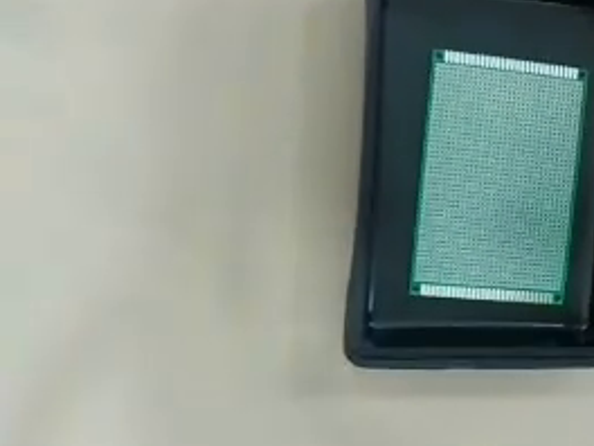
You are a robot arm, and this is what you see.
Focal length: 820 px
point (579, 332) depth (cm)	38.4
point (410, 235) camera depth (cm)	38.6
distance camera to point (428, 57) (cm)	37.8
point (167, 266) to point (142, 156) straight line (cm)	5.4
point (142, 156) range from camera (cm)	38.3
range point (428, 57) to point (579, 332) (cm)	15.5
